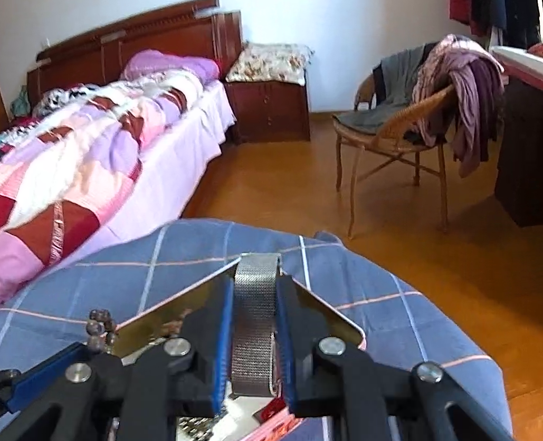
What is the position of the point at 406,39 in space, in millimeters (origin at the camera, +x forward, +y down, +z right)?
(1983, -1318, 1027)

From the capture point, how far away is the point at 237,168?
6.362 feet

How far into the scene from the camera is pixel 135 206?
0.95 m

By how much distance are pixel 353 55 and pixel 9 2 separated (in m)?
3.34

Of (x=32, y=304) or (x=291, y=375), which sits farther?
(x=32, y=304)

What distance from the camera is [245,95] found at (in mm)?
2005

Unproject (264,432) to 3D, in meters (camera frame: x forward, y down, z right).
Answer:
(0.182, 0.141, -0.002)

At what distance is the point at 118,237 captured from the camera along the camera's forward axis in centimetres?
85.1

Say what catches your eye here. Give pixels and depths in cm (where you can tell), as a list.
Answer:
- patchwork quilt (47, 181): 75.7 cm
- silver mesh watch band (252, 334)
- wicker chair (396, 139): 104.3 cm

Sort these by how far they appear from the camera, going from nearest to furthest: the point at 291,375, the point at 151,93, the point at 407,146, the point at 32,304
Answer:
the point at 291,375, the point at 32,304, the point at 407,146, the point at 151,93

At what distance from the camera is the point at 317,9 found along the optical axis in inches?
76.08

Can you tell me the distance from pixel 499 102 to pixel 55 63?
3.09 m

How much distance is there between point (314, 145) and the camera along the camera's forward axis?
2.10 m

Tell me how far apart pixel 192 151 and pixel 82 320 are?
120.9 centimetres

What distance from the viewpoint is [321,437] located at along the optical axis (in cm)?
20.4

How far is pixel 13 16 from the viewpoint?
192.0 centimetres

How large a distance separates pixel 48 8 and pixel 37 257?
9.327 ft

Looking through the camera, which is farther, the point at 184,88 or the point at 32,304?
the point at 184,88
